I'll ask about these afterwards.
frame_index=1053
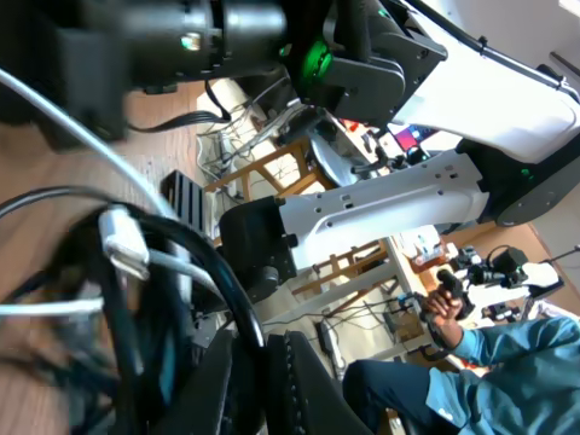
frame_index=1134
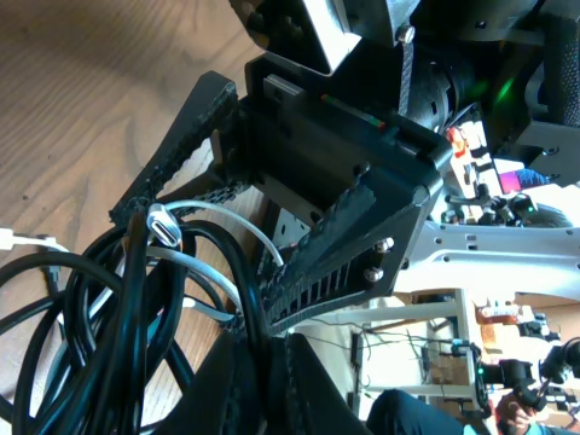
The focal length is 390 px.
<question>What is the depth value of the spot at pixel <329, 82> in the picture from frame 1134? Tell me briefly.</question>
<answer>Roughly 17 cm.</answer>
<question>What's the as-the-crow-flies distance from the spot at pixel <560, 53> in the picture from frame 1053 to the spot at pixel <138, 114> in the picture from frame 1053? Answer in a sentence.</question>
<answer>I'd say 516 cm.</answer>
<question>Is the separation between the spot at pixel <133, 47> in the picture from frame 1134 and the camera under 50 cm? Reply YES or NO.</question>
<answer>YES</answer>
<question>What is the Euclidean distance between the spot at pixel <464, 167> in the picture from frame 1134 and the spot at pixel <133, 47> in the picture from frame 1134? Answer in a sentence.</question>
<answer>It's about 249 cm.</answer>
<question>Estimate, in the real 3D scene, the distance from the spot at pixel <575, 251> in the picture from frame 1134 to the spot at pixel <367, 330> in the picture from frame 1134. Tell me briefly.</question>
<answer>Estimated: 255 cm.</answer>
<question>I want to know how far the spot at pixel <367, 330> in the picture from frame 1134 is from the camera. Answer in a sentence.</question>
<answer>It's roughly 277 cm from the lens.</answer>
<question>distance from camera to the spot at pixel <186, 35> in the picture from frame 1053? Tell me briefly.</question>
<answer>Maybe 16 cm.</answer>
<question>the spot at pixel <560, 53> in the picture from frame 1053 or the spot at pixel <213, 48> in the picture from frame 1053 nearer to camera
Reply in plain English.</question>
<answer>Closer: the spot at pixel <213, 48> in the picture from frame 1053</answer>
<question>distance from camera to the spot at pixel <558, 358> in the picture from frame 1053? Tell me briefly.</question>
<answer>About 118 cm from the camera.</answer>
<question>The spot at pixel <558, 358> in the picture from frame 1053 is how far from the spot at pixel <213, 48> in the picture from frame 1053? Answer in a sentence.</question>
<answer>They're about 138 cm apart.</answer>
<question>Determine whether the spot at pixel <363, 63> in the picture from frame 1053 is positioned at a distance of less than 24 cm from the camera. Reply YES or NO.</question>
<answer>YES</answer>
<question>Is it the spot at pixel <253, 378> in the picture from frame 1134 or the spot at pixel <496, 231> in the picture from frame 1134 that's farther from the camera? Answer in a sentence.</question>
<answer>It's the spot at pixel <496, 231> in the picture from frame 1134.</answer>
